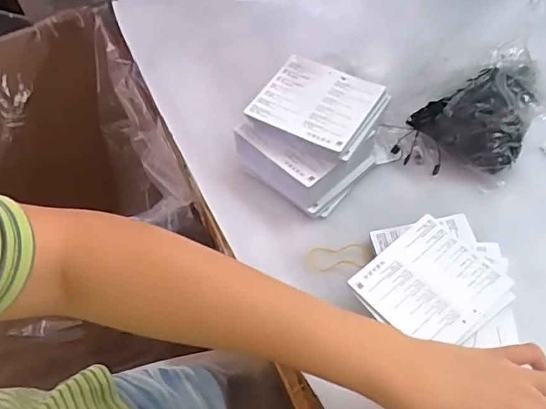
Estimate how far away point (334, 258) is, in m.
0.43
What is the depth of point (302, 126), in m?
0.43
